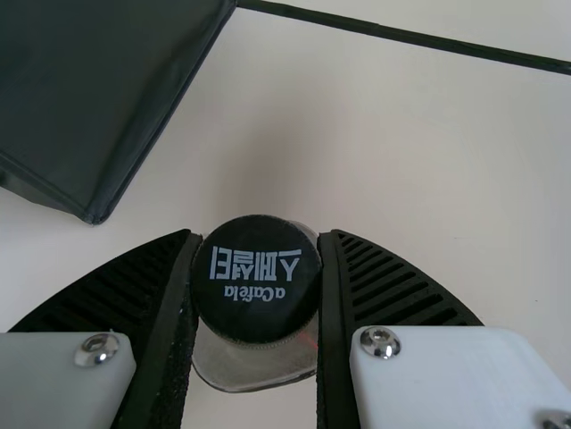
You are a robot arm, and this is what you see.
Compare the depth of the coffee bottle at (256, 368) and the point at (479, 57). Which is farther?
point at (479, 57)
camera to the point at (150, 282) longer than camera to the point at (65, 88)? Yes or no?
No
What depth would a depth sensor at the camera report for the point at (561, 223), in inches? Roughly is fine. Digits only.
11
